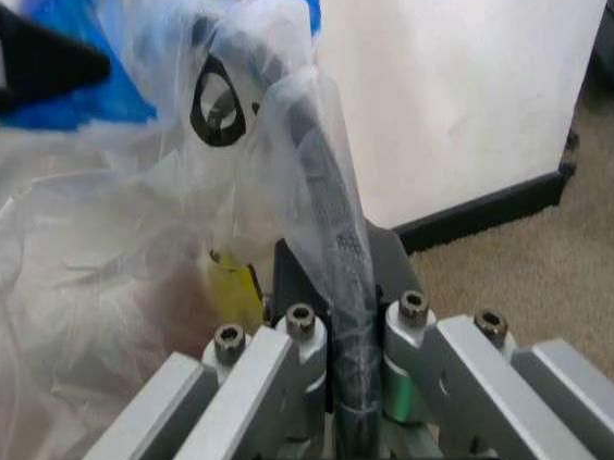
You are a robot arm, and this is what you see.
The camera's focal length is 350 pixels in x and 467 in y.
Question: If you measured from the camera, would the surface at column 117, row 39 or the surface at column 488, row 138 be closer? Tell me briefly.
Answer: Going with the surface at column 117, row 39.

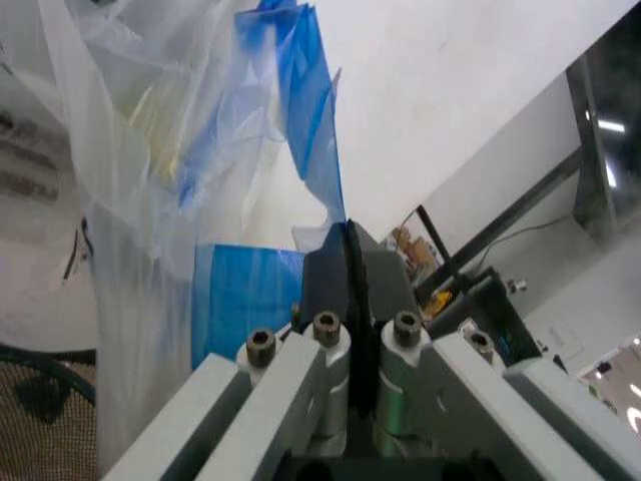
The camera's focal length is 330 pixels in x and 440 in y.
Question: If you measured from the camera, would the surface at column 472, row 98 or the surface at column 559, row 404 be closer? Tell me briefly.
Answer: Going with the surface at column 559, row 404.

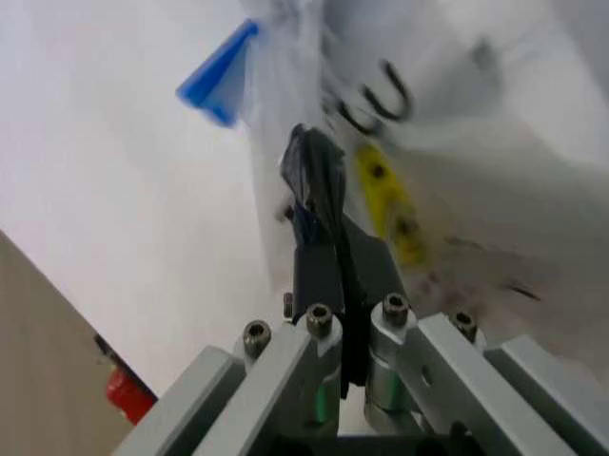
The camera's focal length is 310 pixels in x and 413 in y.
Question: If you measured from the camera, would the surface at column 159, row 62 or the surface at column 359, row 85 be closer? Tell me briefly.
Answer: Going with the surface at column 359, row 85.

